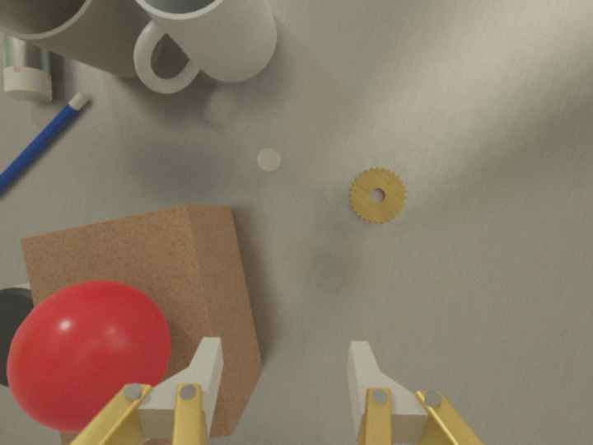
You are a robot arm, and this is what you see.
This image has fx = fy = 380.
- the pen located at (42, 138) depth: 334 mm
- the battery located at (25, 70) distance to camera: 311 mm
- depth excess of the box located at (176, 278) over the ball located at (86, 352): 66 mm
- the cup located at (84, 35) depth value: 241 mm
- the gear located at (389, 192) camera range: 299 mm
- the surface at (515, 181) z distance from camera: 300 mm
